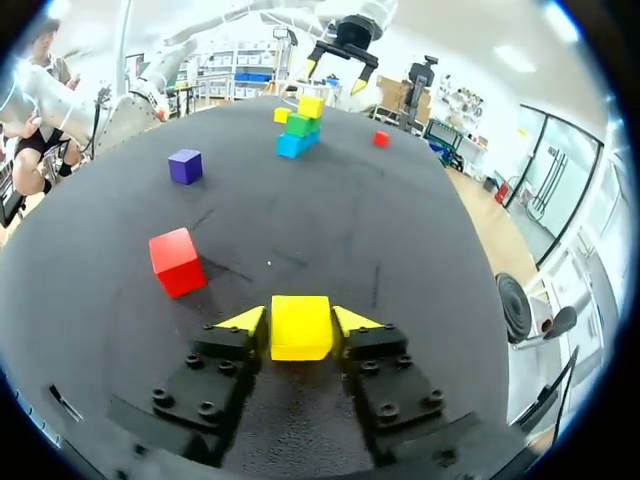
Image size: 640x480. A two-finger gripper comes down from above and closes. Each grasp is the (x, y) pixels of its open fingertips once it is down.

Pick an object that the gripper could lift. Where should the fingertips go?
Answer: [[148, 282], [212, 257]]

